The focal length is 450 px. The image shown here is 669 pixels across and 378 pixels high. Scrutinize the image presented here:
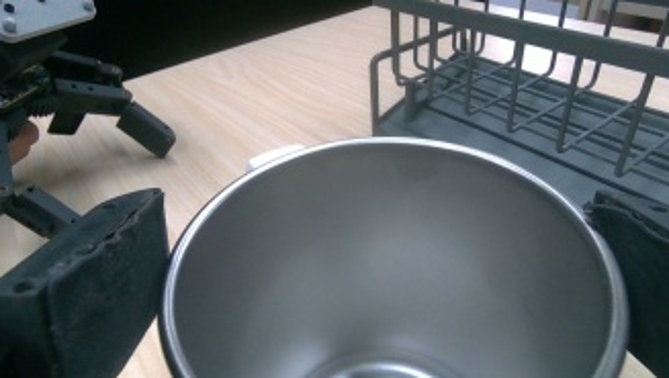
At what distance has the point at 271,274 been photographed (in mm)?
109

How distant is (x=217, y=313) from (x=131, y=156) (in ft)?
0.886

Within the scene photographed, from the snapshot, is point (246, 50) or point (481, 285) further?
point (246, 50)

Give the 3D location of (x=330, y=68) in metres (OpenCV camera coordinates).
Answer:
(-0.004, -0.119, 0.434)

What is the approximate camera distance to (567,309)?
3.48 inches

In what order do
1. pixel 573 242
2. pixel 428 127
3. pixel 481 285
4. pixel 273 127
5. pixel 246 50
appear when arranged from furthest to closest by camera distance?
pixel 246 50, pixel 273 127, pixel 428 127, pixel 481 285, pixel 573 242

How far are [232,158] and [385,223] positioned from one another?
215 millimetres

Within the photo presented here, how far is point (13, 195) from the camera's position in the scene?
0.224m

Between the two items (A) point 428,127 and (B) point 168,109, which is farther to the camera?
(B) point 168,109

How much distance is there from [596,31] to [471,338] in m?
0.470

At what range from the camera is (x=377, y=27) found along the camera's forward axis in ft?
1.714

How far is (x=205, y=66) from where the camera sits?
18.25 inches

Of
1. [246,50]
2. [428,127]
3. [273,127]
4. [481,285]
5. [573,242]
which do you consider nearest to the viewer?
[573,242]

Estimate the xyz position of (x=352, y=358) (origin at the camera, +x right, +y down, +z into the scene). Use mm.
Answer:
(5, 47, 126)

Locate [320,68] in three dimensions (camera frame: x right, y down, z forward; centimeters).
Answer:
(-1.4, -12.0, 43.6)

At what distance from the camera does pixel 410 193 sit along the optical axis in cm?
11.6

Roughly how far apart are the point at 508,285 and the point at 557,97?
0.719 feet

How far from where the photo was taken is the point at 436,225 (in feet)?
0.379

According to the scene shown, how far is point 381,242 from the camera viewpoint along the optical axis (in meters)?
0.123

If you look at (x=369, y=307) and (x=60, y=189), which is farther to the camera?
(x=60, y=189)

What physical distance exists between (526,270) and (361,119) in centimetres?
25.8

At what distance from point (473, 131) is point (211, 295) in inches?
8.63

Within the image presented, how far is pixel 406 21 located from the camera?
537 mm
